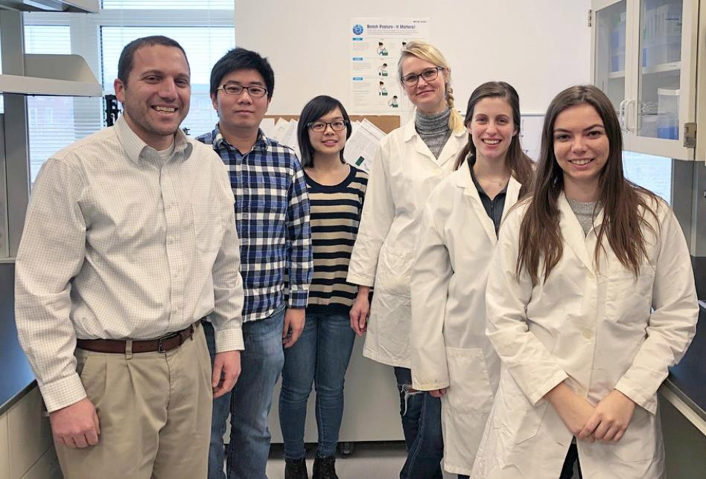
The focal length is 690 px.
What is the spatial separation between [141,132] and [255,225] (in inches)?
22.1

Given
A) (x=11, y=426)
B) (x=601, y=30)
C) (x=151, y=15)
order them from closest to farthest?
(x=11, y=426), (x=601, y=30), (x=151, y=15)

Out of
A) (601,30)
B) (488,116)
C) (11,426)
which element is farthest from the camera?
(601,30)

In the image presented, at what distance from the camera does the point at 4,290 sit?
2340 millimetres

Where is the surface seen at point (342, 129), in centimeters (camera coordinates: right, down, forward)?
(-4, -39, 248)

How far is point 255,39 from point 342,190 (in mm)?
1106

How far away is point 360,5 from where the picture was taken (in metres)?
3.21

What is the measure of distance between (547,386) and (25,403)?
1.14m

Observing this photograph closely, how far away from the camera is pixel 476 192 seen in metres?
1.94

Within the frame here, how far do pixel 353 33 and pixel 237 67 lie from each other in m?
1.37

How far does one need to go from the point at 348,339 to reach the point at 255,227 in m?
0.70

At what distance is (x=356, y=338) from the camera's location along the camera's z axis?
2842 millimetres

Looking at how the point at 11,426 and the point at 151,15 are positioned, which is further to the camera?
the point at 151,15

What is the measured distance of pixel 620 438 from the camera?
5.03 ft

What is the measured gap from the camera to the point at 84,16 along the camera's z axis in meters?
3.69

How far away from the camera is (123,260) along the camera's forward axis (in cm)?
148

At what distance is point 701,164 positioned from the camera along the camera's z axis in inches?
101

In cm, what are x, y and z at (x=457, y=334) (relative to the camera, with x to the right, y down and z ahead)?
(30, 27, 197)

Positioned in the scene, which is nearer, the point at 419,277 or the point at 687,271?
the point at 687,271

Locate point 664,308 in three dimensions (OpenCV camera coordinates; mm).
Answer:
(692, 153, 1542)

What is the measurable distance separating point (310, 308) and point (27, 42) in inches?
95.1

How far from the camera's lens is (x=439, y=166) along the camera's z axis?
2.24 meters

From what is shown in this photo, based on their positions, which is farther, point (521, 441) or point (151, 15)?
point (151, 15)
